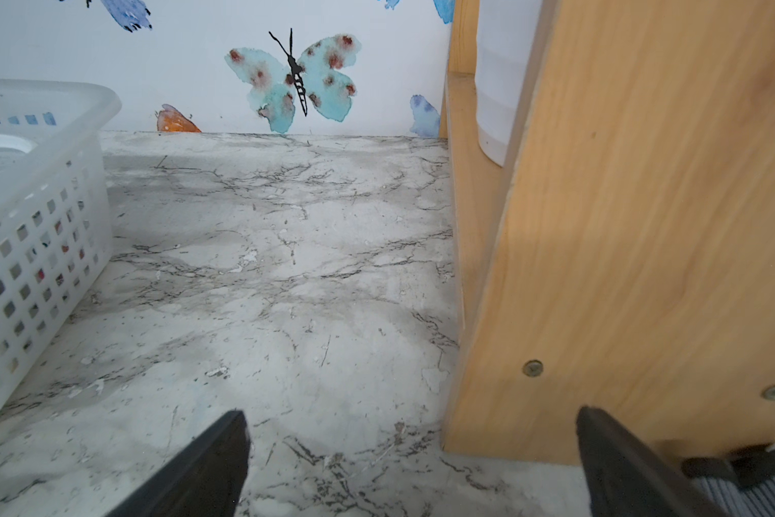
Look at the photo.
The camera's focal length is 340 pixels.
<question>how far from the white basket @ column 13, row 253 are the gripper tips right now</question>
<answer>About 19.3 centimetres from the white basket.</answer>
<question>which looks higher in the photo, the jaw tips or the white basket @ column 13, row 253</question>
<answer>In the photo, the white basket @ column 13, row 253 appears higher than the jaw tips.</answer>
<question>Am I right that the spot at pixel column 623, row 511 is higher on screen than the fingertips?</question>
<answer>No.</answer>
